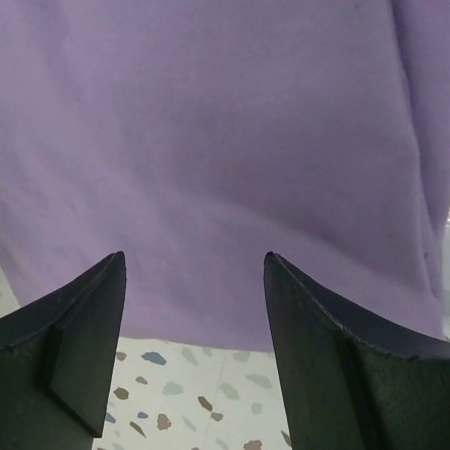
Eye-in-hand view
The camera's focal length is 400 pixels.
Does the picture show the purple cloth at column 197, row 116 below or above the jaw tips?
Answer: Above
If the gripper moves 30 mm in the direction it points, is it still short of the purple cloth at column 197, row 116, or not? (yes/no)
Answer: Yes
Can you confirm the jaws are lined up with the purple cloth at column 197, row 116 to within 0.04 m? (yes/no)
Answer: Yes
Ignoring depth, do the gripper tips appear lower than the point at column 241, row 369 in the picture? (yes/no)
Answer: No
